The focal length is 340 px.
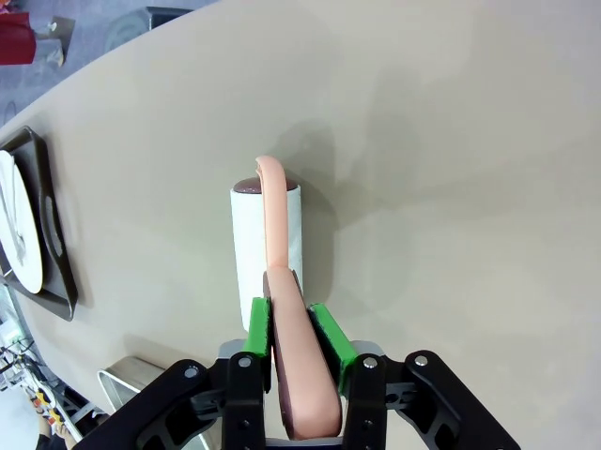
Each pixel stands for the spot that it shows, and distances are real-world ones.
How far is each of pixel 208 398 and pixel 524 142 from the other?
201 mm

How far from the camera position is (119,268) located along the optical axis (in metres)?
0.349

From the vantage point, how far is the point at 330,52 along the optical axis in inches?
7.54

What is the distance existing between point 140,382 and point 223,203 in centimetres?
25.1

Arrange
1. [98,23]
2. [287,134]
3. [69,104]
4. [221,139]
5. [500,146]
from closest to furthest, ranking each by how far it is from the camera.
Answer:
[500,146]
[287,134]
[221,139]
[69,104]
[98,23]

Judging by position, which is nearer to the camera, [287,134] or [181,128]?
[287,134]

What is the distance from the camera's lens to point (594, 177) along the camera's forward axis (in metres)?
0.148

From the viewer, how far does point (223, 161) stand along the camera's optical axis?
0.247 m

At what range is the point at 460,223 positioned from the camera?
0.193 meters

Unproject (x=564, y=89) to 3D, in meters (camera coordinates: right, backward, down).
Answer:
(0.151, -0.141, -0.081)

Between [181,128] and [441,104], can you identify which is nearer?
[441,104]

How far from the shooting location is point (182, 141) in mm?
256

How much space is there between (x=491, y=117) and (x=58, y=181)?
47.0 cm

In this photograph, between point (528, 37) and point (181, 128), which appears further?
point (181, 128)

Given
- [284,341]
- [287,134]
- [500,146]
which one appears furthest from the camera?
[287,134]

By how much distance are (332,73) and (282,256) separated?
11.7cm

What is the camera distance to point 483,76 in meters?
0.161

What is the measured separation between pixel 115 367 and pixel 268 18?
1.373 feet

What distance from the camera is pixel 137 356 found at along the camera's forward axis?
0.399m

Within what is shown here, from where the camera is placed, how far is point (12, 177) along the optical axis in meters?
0.393

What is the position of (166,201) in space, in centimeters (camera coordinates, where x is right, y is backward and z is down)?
(-12.0, -28.4, -2.6)

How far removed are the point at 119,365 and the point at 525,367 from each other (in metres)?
0.444

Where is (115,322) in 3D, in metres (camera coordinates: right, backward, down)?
(-0.249, -0.395, 0.123)
